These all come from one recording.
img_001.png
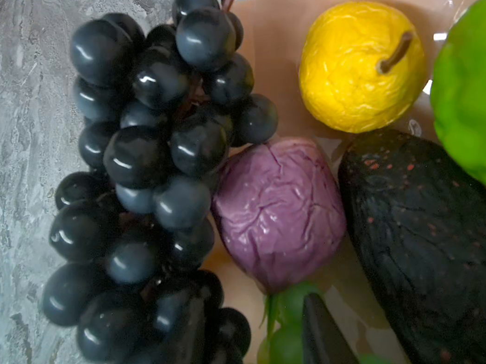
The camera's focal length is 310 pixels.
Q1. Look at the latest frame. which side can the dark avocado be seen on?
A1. Right

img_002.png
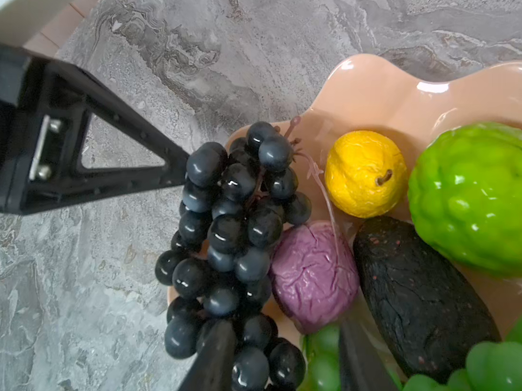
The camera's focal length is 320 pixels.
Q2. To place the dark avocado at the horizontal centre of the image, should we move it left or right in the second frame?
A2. Left

